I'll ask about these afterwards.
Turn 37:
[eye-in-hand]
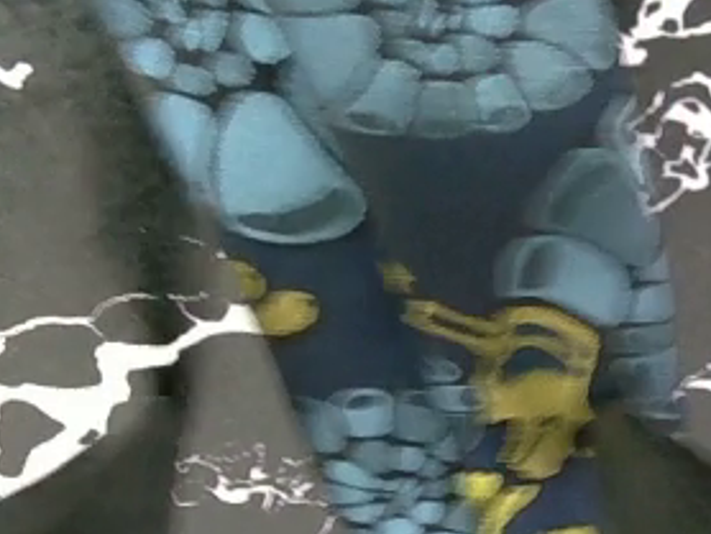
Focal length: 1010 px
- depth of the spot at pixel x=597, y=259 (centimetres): 12.5
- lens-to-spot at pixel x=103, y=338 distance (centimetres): 14.2
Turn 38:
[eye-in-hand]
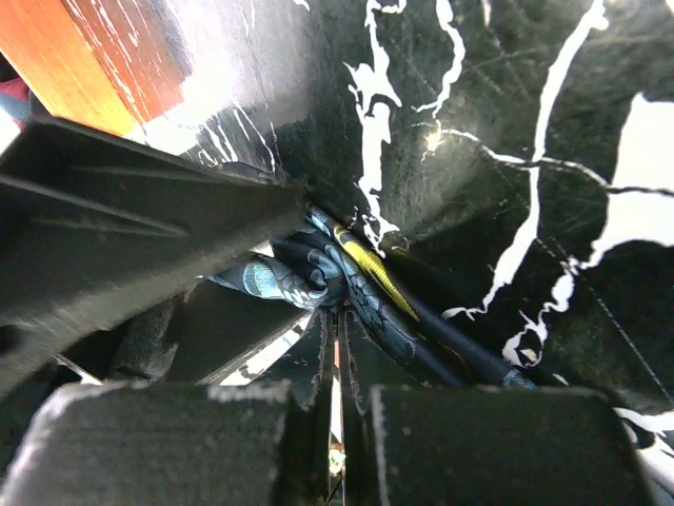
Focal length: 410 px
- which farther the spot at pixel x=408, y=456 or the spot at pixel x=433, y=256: spot at pixel x=433, y=256
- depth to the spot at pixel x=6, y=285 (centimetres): 10.5
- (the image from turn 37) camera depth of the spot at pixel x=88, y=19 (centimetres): 11.3
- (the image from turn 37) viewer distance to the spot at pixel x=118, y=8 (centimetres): 10.8
